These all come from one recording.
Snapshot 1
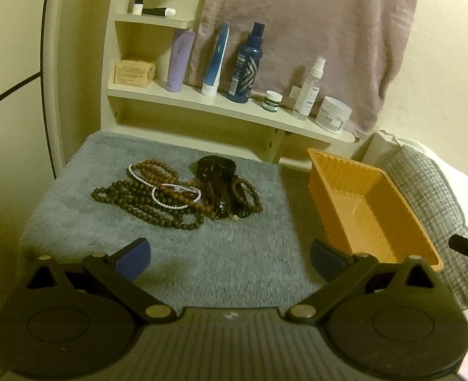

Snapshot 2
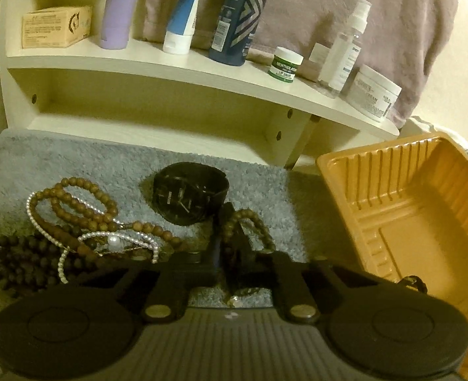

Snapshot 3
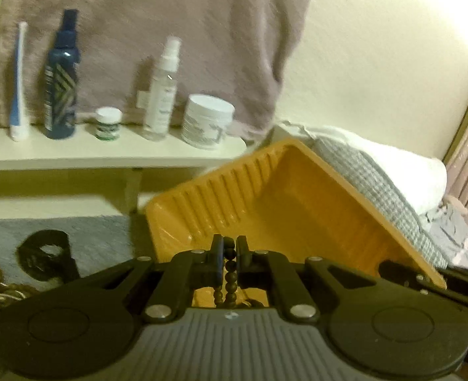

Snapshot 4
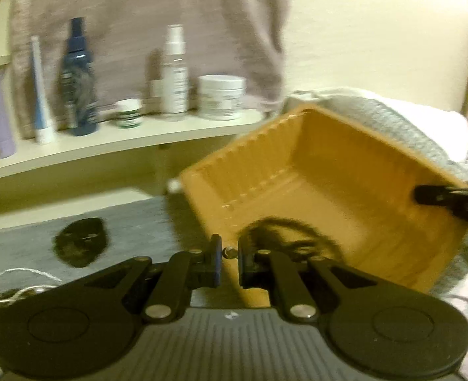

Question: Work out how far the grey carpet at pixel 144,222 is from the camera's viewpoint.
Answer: 28.7cm

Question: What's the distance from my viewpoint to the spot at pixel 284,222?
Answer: 27.6cm

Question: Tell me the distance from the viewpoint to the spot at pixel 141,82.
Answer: 30.5cm

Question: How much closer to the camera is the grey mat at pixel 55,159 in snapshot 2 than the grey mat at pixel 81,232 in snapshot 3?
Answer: 6.5cm

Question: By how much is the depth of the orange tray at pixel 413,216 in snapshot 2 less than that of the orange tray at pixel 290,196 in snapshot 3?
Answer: 8.7cm

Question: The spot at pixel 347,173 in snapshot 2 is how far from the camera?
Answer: 25.6cm

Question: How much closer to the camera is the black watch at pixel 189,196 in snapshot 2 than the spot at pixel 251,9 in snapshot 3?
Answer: 8.3cm

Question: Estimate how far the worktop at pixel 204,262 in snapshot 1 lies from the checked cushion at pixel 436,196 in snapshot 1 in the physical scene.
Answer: 44.7cm

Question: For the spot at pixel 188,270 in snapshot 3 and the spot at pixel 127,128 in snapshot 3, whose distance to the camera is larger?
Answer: the spot at pixel 127,128 in snapshot 3

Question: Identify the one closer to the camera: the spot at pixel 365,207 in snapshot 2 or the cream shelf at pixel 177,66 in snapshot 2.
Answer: the cream shelf at pixel 177,66 in snapshot 2

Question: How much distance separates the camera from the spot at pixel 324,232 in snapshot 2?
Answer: 23.8cm

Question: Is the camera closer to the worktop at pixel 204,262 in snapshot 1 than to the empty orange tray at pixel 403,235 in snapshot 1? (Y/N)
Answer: Y

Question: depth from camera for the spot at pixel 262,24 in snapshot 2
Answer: 23.2cm

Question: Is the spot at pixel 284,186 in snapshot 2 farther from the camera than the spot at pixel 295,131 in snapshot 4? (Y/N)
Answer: N

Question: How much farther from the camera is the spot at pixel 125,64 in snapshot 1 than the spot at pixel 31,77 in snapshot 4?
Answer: 14.2cm

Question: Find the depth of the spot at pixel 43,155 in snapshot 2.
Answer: 19.1cm

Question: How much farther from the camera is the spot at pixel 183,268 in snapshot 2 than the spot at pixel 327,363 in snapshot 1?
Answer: 4.8cm

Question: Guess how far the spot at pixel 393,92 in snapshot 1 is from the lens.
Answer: 49.8cm

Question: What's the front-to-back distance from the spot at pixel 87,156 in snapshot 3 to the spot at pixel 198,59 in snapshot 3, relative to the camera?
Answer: 6.4cm

